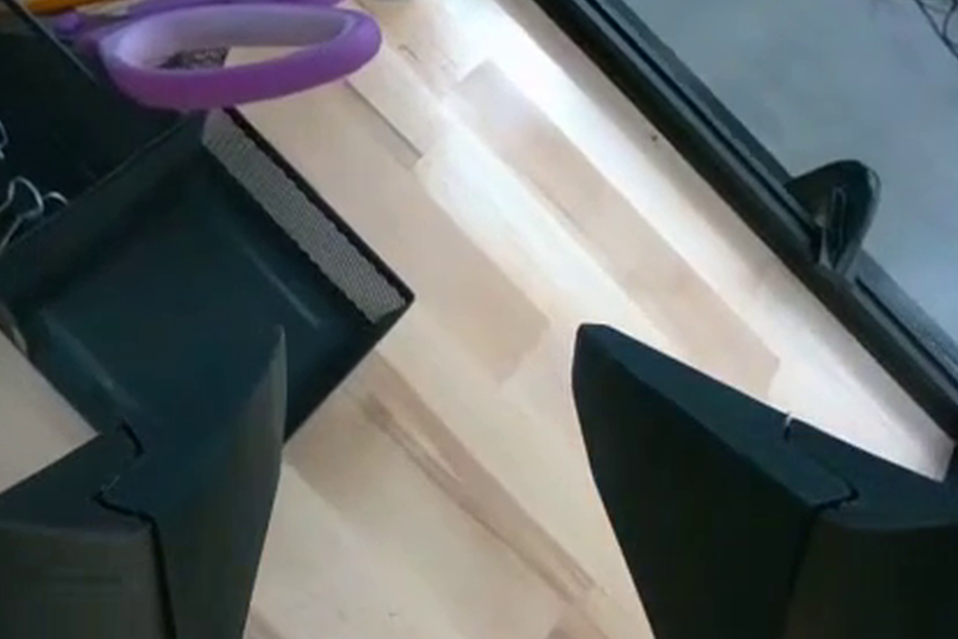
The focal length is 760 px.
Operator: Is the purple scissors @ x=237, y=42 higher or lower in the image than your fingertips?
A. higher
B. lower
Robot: A
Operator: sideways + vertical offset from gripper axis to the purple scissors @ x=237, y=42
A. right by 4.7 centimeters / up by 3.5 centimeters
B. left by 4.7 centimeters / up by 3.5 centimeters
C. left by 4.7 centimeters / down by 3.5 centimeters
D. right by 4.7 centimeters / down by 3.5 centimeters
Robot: B
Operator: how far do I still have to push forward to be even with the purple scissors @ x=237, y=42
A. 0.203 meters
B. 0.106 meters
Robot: B
